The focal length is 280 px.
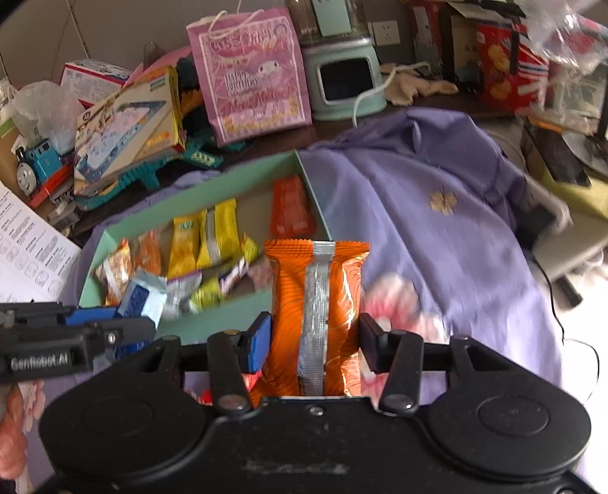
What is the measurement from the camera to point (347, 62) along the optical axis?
481mm

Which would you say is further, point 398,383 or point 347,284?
point 347,284

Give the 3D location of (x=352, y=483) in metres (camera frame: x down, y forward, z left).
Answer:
(0.039, 0.035, -0.006)

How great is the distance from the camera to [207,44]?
1.200 ft

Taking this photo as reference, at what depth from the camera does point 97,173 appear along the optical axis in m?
0.496

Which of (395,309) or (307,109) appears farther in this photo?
(307,109)

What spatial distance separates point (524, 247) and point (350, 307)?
32.4cm

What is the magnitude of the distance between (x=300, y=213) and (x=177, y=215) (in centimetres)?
22.5

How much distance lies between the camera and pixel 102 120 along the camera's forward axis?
49.6cm

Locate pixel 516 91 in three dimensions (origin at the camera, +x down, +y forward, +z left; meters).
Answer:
(-0.360, 0.436, -0.453)

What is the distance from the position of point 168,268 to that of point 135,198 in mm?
343

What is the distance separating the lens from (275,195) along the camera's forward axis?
419 mm

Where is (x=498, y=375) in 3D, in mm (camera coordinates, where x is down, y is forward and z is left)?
(32, 57, -48)

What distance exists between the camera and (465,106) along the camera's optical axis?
1.731ft

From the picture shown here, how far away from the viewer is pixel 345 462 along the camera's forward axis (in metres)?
0.040

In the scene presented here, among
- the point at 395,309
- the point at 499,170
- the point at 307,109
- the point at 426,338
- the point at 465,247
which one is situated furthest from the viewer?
the point at 307,109

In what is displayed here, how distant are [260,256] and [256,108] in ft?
1.119

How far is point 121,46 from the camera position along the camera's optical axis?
22.75 inches

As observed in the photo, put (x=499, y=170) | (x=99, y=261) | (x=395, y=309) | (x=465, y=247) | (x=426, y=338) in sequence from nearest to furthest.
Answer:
(x=426, y=338), (x=395, y=309), (x=465, y=247), (x=499, y=170), (x=99, y=261)

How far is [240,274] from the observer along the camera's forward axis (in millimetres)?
334

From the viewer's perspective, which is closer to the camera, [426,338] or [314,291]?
[314,291]

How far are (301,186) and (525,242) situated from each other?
338 mm

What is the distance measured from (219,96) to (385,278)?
0.443m
